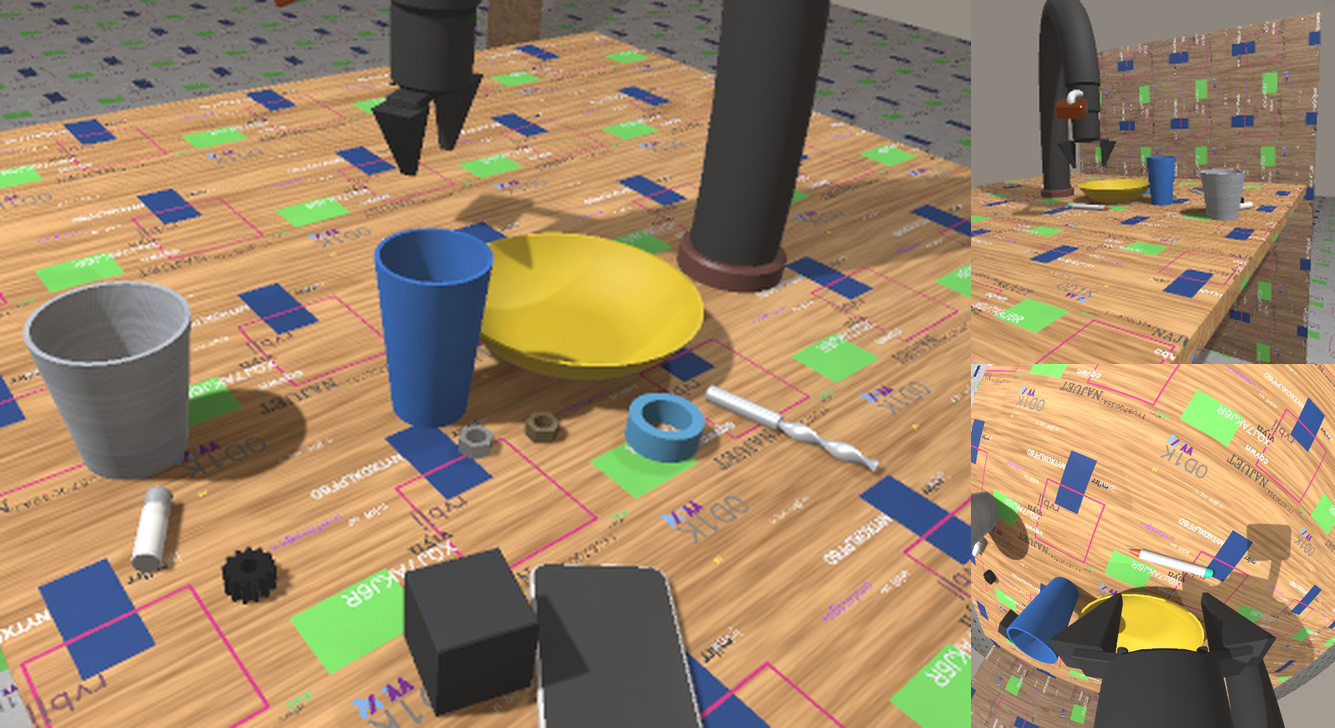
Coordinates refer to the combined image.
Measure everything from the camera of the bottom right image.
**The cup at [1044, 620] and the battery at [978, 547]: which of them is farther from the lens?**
The battery.

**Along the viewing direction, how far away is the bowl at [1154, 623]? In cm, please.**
Depth: 27.9 centimeters.

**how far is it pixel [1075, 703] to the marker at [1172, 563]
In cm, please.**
Roughly 69.0 centimeters in a straight line.

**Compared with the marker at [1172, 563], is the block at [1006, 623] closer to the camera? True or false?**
false

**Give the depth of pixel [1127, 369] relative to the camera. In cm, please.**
Close to 13.5 centimeters.

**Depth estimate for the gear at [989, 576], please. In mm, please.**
Looks like 258 millimeters.

